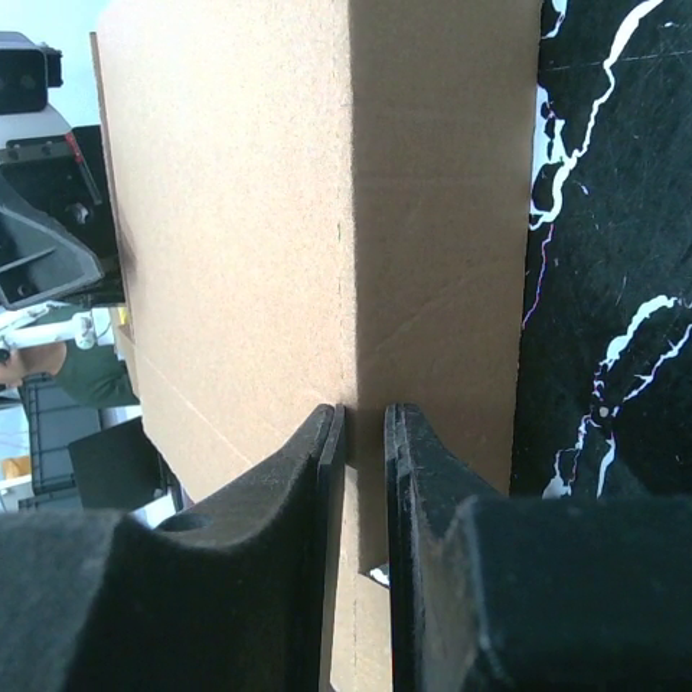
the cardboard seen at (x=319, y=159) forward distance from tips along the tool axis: 40 millimetres.
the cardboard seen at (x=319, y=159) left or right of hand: Left.
